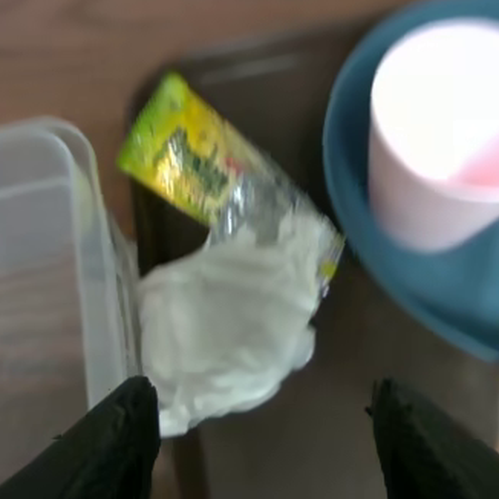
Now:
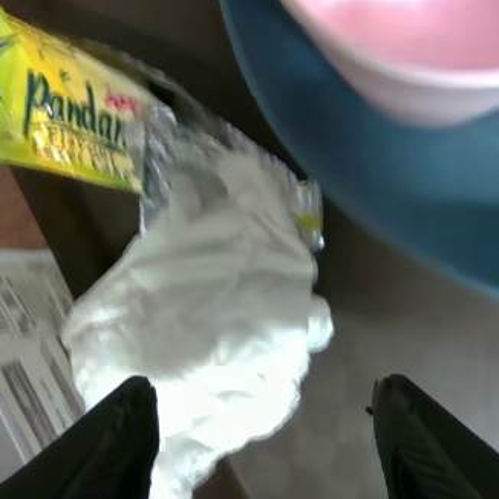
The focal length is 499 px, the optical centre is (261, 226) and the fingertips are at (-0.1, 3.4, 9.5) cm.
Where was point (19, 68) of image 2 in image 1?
[174, 121]
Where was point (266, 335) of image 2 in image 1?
[272, 337]
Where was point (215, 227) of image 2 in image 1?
[264, 256]
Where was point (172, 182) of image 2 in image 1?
[242, 223]
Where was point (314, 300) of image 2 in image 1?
[308, 329]
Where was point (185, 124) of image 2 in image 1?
[271, 189]
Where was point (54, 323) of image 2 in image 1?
[133, 278]
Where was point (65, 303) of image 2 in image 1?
[135, 272]
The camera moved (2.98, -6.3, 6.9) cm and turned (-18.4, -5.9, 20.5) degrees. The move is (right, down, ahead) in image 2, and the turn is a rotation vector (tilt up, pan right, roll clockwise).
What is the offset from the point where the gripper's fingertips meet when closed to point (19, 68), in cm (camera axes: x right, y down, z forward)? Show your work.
Match in image 1: (174, 121)
Lens distortion: small
Without the rotation = (174, 121) rotated by (18.4, 5.9, -20.5) degrees = (154, -24)
Parallax in x = 154 - 19 = 135 px
Pixels from centre = 154 - 261 = -107 px
Depth = (focal length * move right - pixels from centre * move ahead) / parallax = (499 * 2.98 - (-107) * 6.9) / 135 = (1487.02 - (-738.3)) / 135 = 2225.32 / 135 = 16.5 cm
Right of the camera = (x - centre x) * depth / focal length = (19 - 261) * 16.5 / 499 = -8.0 cm
Down from the camera = (y - centre y) * depth / focal length = (68 - 226) * 16.5 / 499 = -5.2 cm
From the fingertips = (right, down, depth) - fingertips = (-8.0, -5.2, 16.5) - (-0.1, 3.4, 9.5) = (-7.9, -8.6, 7.0) cm
Between the fingers? no
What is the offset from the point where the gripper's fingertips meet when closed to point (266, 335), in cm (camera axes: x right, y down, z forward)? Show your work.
Match in image 1: (272, 337)
Lens distortion: small
Without the rotation = (272, 337) rotated by (18.4, 5.9, -20.5) degrees = (332, 158)
Parallax in y = 158 - 335 = -177 px
Pixels from centre = 158 - 226 = -68 px
Depth = (focal length * move down - pixels from centre * move ahead) / parallax = (499 * (-6.3) - (-68) * 6.9) / (-177) = (-3143.7 - (-469.2)) / (-177) = -2674.5 / (-177) = 15.1 cm
Right of the camera = (x - centre x) * depth / focal length = (266 - 261) * 15.1 / 499 = 0.2 cm
Down from the camera = (y - centre y) * depth / focal length = (335 - 226) * 15.1 / 499 = 3.3 cm
From the fingertips = (right, down, depth) - fingertips = (0.2, 3.3, 15.1) - (-0.1, 3.4, 9.5) = (0.3, -0.1, 5.6) cm
Between the fingers? no
